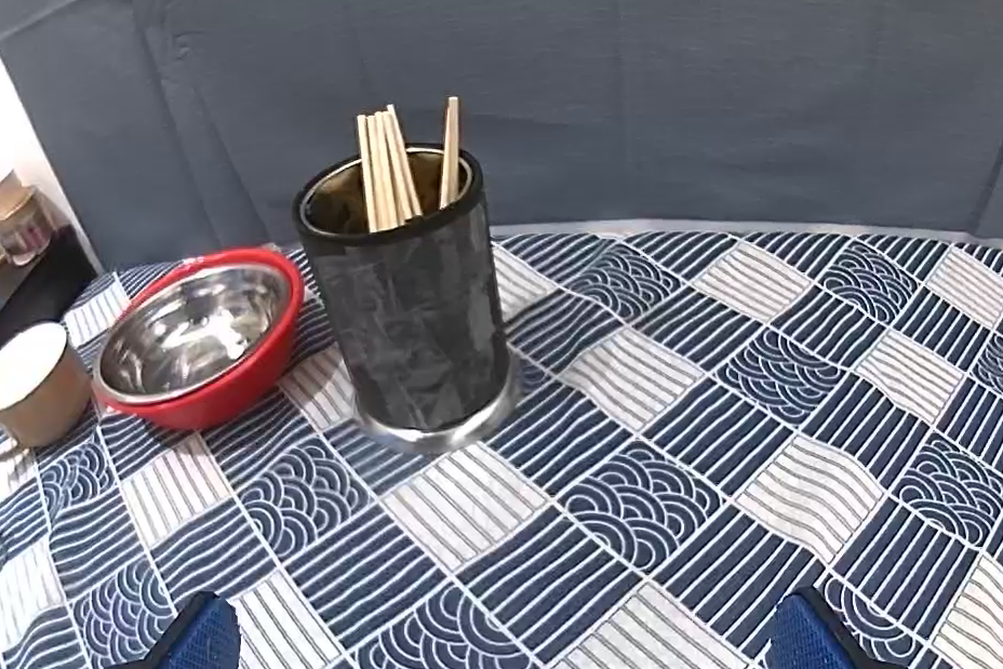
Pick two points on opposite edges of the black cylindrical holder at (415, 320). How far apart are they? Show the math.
Physical span ≈ 9.7 cm
Edge pixels: (329, 315), (498, 289)
Span in the image = √((498 − 329)² + (315 − 289)²) = 171 px
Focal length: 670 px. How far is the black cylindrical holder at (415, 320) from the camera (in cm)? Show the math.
Distance = focal length × physical span / span in the image = 670 × 9.7 / 171 = 38.0 cm
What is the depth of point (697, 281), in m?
0.510
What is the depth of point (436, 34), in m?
0.446
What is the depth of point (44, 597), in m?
0.376
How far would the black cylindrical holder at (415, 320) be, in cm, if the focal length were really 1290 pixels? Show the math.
Distance = focal length × physical span / span in the image = 1290 × 9.7 / 171 = 73.2 cm
